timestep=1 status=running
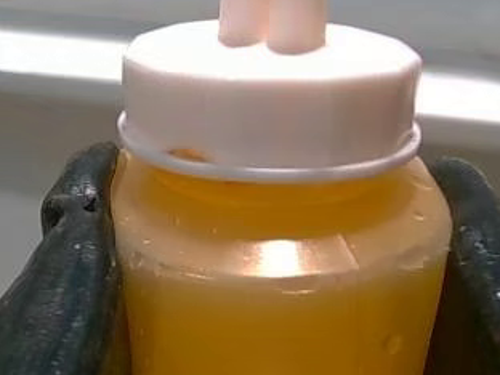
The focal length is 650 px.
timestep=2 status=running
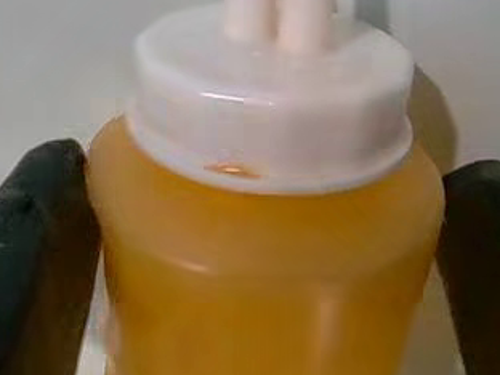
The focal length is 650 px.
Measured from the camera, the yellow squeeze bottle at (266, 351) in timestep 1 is 6.5 centimetres away.
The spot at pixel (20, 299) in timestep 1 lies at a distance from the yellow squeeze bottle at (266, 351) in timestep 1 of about 2.5 centimetres.
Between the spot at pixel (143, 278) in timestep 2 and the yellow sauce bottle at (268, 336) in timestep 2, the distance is 1.6 centimetres.
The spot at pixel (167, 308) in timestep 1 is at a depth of 6.6 centimetres.
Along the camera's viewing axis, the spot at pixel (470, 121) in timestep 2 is 10.2 centimetres out.
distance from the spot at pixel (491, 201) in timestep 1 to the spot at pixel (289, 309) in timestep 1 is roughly 3.0 centimetres
